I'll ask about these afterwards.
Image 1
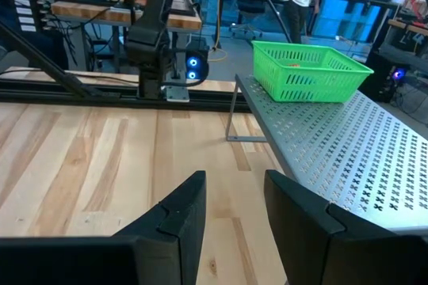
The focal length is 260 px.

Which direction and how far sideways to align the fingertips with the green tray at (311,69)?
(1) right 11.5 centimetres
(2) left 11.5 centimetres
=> (1) right 11.5 centimetres
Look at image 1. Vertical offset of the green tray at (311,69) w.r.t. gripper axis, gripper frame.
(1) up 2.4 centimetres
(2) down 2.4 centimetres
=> (1) up 2.4 centimetres
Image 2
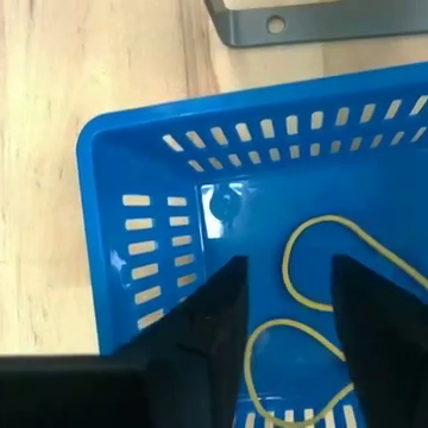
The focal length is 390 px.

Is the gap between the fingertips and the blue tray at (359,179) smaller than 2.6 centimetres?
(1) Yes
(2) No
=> (2) No
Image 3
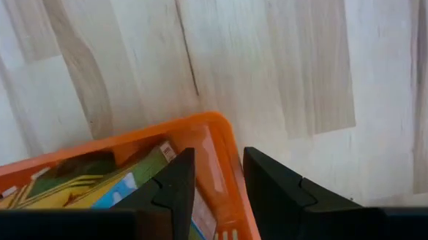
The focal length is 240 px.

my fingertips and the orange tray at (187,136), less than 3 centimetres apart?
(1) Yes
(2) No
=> (2) No
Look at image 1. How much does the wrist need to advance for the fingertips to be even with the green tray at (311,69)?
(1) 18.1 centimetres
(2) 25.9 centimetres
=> (2) 25.9 centimetres
